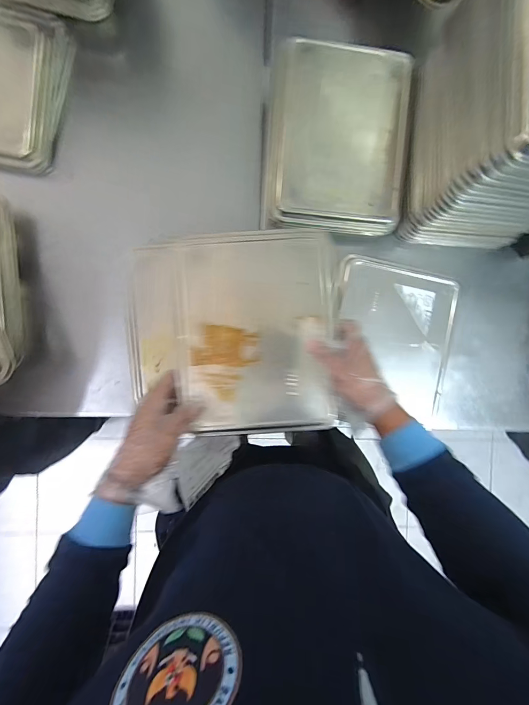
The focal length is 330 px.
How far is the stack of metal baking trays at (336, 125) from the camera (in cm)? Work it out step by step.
Edges: (336, 42), (336, 233)
Physical span ≈ 32.2 cm
Span in the image = 233 − 42 = 191 px
Depth = focal length × physical span ÷ span in the image = 330 × 32.2 ÷ 191 = 55.6 cm
